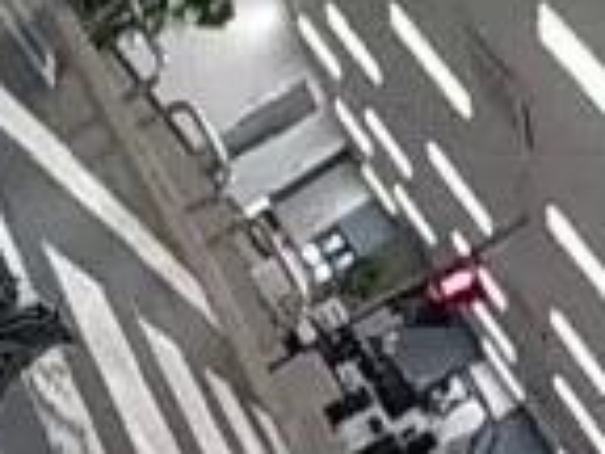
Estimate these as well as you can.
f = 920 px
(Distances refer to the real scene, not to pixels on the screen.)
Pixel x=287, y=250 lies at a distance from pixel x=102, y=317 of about 12.5 feet.
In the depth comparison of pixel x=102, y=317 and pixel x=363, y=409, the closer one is pixel x=102, y=317.
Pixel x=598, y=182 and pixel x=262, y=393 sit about 9.8 feet from each other.
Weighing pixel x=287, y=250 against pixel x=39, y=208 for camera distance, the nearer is pixel x=39, y=208.
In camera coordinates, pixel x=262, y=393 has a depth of 23.1 feet.
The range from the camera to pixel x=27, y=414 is 8.9 feet.
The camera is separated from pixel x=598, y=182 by 18.4 feet.
